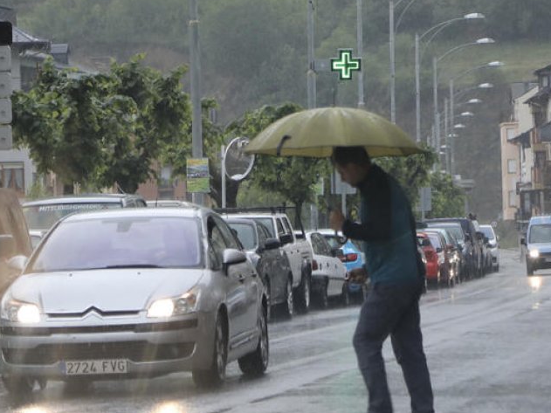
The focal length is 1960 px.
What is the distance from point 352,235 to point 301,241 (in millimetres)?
24322

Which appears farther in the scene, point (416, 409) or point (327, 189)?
point (327, 189)

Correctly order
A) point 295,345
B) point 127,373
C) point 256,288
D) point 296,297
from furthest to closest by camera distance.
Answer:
1. point 296,297
2. point 295,345
3. point 256,288
4. point 127,373

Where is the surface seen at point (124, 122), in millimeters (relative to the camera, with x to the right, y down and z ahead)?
(-3645, -2023, 47253)

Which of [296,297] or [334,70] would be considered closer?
[296,297]

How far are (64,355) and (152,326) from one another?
0.72 meters

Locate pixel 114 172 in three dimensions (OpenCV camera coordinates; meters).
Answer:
(-4.04, -0.86, 49.19)

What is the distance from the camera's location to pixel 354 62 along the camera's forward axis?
1911 inches

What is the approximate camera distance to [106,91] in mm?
47806

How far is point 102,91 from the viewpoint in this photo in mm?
47274

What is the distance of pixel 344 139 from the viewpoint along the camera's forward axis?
41.3ft

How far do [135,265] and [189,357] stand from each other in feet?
3.89

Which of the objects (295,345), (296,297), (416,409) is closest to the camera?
(416,409)

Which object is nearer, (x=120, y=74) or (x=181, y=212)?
(x=181, y=212)

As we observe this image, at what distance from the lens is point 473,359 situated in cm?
1880

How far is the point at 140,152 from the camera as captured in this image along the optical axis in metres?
50.9

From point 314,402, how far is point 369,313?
7.73 ft

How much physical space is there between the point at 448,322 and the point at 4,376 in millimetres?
12706

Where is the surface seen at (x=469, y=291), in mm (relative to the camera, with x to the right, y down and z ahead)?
(4514, 1972, 45744)

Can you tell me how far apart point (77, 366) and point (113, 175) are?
34417mm

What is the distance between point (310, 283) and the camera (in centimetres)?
3664

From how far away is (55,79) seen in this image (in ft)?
151

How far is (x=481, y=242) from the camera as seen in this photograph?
71454mm
